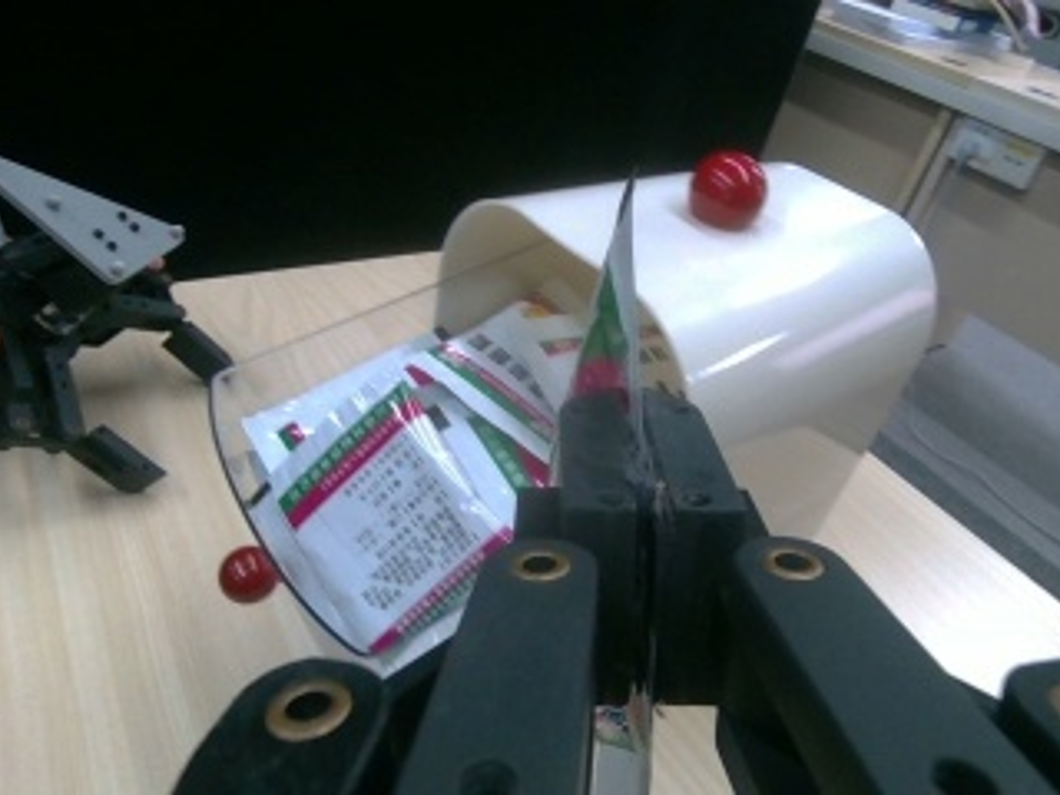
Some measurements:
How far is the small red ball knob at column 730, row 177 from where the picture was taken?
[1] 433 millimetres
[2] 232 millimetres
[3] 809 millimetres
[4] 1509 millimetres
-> [2] 232 millimetres
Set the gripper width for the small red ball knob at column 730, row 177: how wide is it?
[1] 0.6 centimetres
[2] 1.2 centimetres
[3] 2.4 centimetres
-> [3] 2.4 centimetres
